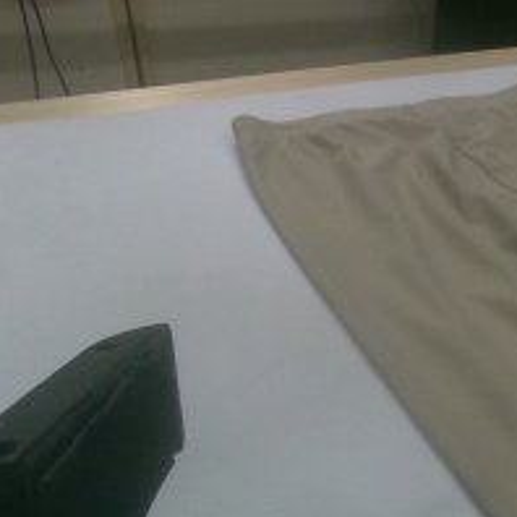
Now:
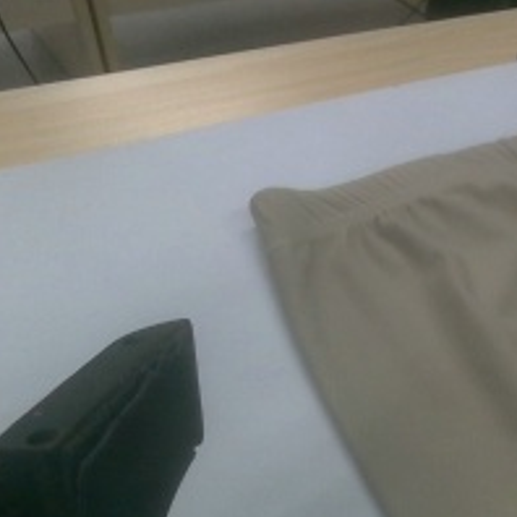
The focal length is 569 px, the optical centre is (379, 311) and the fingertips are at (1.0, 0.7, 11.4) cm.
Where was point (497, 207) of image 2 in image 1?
[388, 131]
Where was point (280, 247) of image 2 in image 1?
[245, 141]
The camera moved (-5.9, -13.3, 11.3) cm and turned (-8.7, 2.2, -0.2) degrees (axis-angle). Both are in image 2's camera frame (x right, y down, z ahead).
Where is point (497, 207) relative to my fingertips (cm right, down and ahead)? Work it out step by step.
Same point in image 1: (388, 131)
Lens distortion: small
Without the rotation = (388, 131) rotated by (8.7, -2.2, 0.2) degrees = (367, 30)
Parallax in y = 30 - 207 = -177 px
Pixels from centre = 30 - 311 = -281 px
Depth = (focal length × move down - pixels from centre × move ahead) / parallax = (569 × (-13.3) - (-281) × 11.3) / (-177) = (-7567.7 - (-3175.3)) / (-177) = -4392.4 / (-177) = 24.8 cm
Right of the camera = (x - centre x) × depth / focal length = (497 - 379) × 24.8 / 569 = 5.1 cm
Down from the camera = (y - centre y) × depth / focal length = (207 - 311) × 24.8 / 569 = -4.5 cm
From the fingertips = (right, down, depth) - fingertips = (5.1, -4.5, 24.8) - (1.0, 0.7, 11.4) = (4.1, -5.2, 13.4) cm
Between the fingers? no
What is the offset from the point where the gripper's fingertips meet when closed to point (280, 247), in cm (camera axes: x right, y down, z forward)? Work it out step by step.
Same point in image 1: (245, 141)
Lens distortion: small
Without the rotation = (245, 141) rotated by (8.7, -2.2, 0.2) degrees = (214, 39)
Parallax in y = 39 - 247 = -208 px
Pixels from centre = 39 - 311 = -272 px
Depth = (focal length × move down - pixels from centre × move ahead) / parallax = (569 × (-13.3) - (-272) × 11.3) / (-208) = (-7567.7 - (-3073.6)) / (-208) = -4494.1 / (-208) = 21.6 cm
Right of the camera = (x - centre x) × depth / focal length = (280 - 379) × 21.6 / 569 = -3.8 cm
Down from the camera = (y - centre y) × depth / focal length = (247 - 311) × 21.6 / 569 = -2.4 cm
From the fingertips = (right, down, depth) - fingertips = (-3.8, -2.4, 21.6) - (1.0, 0.7, 11.4) = (-4.8, -3.1, 10.2) cm
Between the fingers? no
